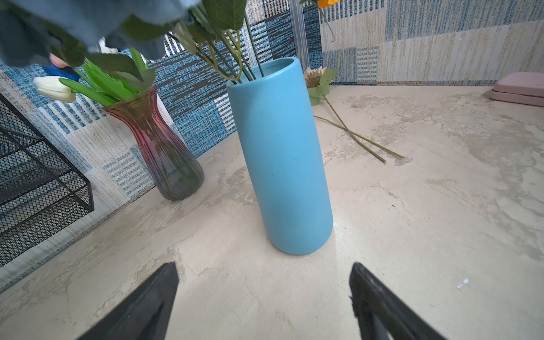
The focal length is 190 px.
1. To stretch a string straight from the camera to one object, which needs the longer string, the tall blue vase at pixel <272, 114> or the stem at pixel <348, 131>?
The stem.
2. If both were identical tools, which would look smaller to this wrist camera, the tall blue vase at pixel <272, 114> or the stem at pixel <348, 131>?
The stem.
